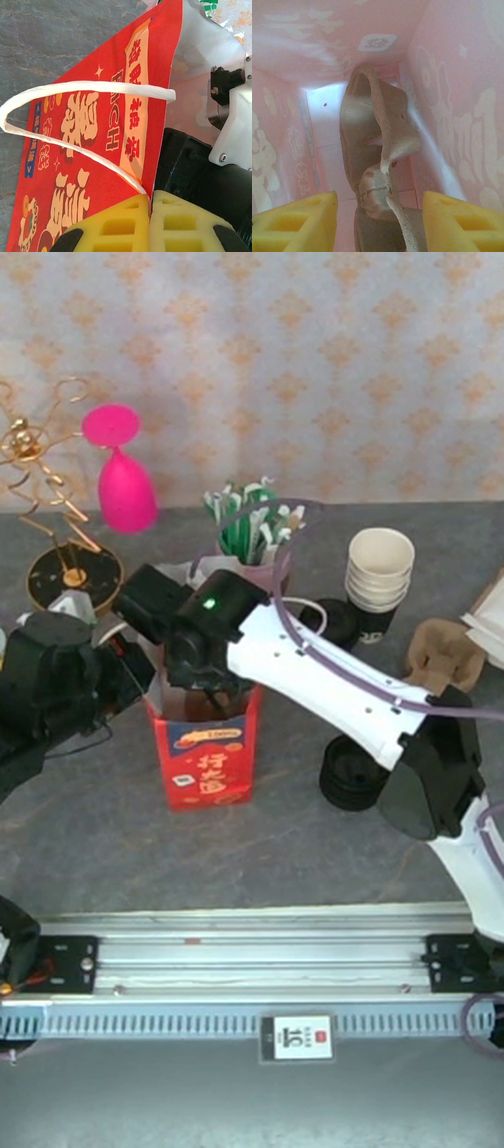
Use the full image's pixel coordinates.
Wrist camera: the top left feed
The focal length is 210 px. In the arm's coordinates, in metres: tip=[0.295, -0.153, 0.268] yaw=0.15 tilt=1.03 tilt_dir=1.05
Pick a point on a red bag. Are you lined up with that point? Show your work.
Red bag: pixel (86, 131)
Spot straight below the gripper: (153, 203)
Gap right in the image ≈ 0.000 m
Gap up in the image ≈ 0.049 m
Image right, in the arm's axes = (cos(yaw), sin(yaw)) = (cos(0.15), sin(0.15)) = (0.989, 0.149)
Image up, in the arm's axes = (-sin(yaw), cos(yaw)) = (-0.149, 0.989)
Move = gap right × image right + gap up × image up = 0.000 × (0.989, 0.149) + 0.049 × (-0.149, 0.989) = (-0.007, 0.048) m
Goal = tip + move = (0.295, -0.153) + (-0.007, 0.048) = (0.288, -0.105) m
Distance to move = √((-0.007)² + 0.048²) = 0.049 m
Lined up (within 0.02 m)? 0.049 ≥ 0.02, so no
